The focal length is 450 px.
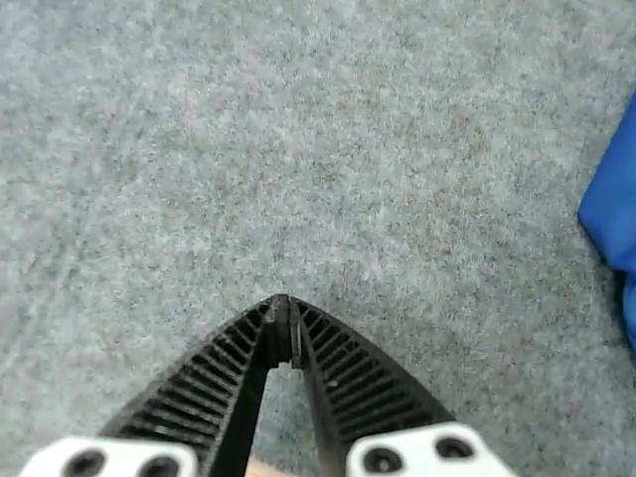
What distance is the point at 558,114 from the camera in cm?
18.6

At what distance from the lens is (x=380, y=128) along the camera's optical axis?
18.4 cm

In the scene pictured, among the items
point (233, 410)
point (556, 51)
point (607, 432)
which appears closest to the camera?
point (233, 410)

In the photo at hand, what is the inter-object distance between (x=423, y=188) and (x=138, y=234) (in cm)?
11.2

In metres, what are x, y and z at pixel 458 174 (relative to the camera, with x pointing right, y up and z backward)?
(0.060, 0.024, -0.179)

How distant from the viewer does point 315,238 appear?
0.567 ft

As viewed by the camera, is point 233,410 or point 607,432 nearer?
point 233,410

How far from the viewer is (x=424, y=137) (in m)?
0.183

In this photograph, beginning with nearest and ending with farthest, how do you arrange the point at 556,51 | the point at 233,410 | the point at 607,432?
the point at 233,410 < the point at 607,432 < the point at 556,51

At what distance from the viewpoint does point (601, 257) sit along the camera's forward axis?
0.561 ft

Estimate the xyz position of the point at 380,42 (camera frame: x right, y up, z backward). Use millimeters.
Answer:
(31, 82, -194)

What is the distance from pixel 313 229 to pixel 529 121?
9.9 cm

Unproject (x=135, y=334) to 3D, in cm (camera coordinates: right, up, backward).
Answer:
(-6.2, -3.6, -16.3)

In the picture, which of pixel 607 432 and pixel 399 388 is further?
pixel 607 432

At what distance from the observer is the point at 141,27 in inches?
7.69

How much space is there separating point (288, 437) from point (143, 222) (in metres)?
0.095

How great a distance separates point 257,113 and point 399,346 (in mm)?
107

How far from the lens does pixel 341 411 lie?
0.087 meters

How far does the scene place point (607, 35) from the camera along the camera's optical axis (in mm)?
195

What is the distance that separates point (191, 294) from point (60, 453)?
96 mm

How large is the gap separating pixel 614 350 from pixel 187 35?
208 mm

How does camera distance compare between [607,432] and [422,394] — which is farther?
[607,432]

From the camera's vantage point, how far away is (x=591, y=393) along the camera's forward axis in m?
0.159
